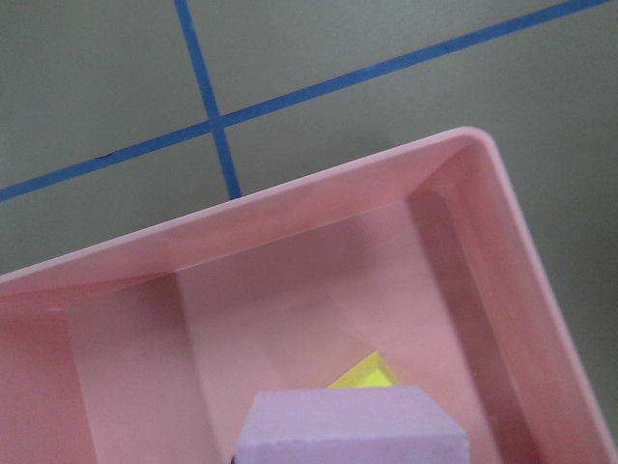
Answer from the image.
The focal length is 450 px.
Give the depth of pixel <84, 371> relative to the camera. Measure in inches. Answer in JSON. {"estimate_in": 13.4}
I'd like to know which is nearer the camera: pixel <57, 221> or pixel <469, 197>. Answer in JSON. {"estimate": "pixel <469, 197>"}
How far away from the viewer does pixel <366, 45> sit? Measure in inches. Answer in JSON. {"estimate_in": 13.4}
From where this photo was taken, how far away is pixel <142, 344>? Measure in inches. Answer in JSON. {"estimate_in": 13.2}
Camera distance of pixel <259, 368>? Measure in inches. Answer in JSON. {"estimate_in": 12.7}
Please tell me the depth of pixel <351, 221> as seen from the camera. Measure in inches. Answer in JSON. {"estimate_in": 12.8}
